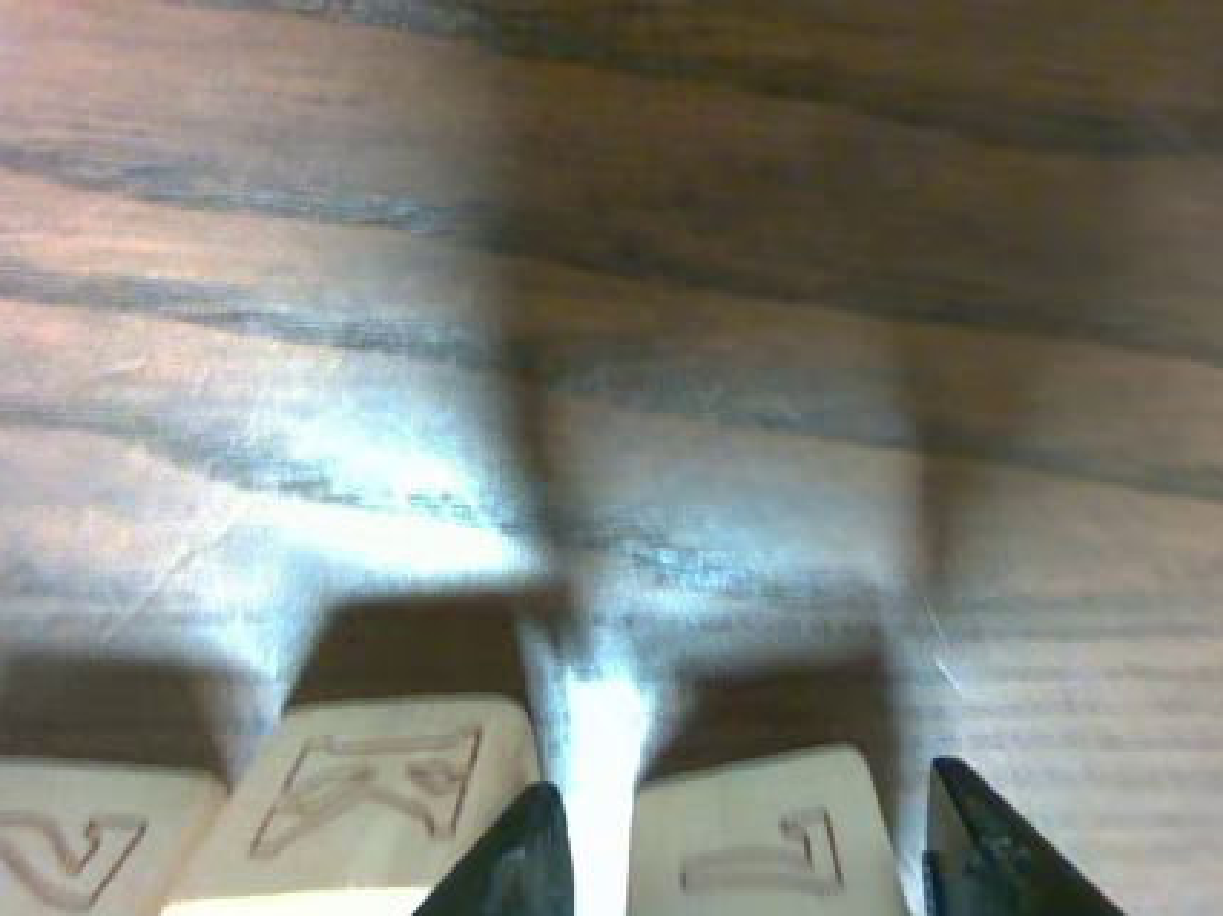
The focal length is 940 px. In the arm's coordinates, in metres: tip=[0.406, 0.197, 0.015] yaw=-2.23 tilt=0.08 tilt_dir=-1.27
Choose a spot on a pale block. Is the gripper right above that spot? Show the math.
Pale block: at (762, 842)
Spot straight below the gripper: (720, 845)
Error right in the picture ≈ 0.005 m
Error up in the picture ≈ -0.004 m
Picture right, in the arm's axes = (cos(yaw), sin(yaw)) = (cos(-2.23), sin(-2.23)) = (-0.612, -0.790)
Picture up, in the arm's axes = (-sin(yaw), cos(yaw)) = (0.790, -0.612)
Move = error right × picture right + error up × picture up = 0.005 × (-0.612, -0.790) + (-0.004) × (0.790, -0.612) = (-0.006, -0.002) m
New position = tip + move = (0.406, 0.197) + (-0.006, -0.002) = (0.400, 0.195) m
Distance to move = √((-0.006)² + (-0.002)²) = 0.006 m
Lined up (within 0.02 m)? 0.006 < 0.02, so yes
